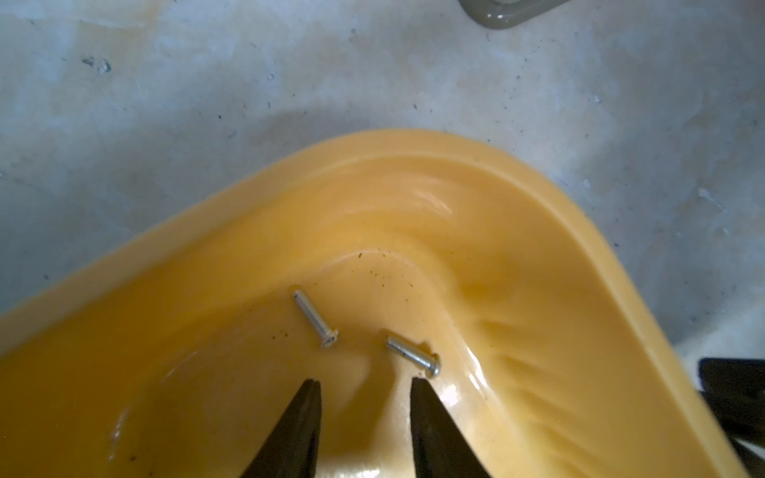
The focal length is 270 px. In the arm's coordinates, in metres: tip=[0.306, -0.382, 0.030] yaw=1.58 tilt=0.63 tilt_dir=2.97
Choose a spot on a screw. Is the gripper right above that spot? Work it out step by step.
Screw: pixel (328, 334)
Spot straight below the gripper: (373, 379)
Gap right in the image ~ -0.018 m
Gap up in the image ~ 0.017 m
Image right, in the arm's axes = (cos(yaw), sin(yaw)) = (cos(1.58), sin(1.58)) = (-0.009, 1.000)
Image up, in the arm's axes = (-sin(yaw), cos(yaw)) = (-1.000, -0.009)
Move = gap right * image right + gap up * image up = -0.018 * (-0.009, 1.000) + 0.017 * (-1.000, -0.009) = (-0.017, -0.018) m
Target = tip + move = (0.306, -0.382) + (-0.017, -0.018) = (0.289, -0.400) m
Length of the move = sqrt((-0.017)**2 + (-0.018)**2) = 0.025 m
Lined up (within 0.02 m)? 0.025 >= 0.02, so no
